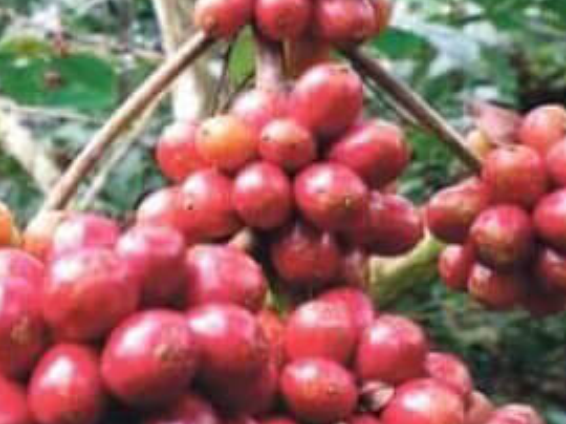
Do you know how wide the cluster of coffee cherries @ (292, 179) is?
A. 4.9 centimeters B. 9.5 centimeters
A

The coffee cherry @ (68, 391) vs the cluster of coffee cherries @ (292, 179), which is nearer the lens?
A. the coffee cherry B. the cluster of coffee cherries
A

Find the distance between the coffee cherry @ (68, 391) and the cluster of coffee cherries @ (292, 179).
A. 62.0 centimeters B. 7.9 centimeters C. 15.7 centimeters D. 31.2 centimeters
B

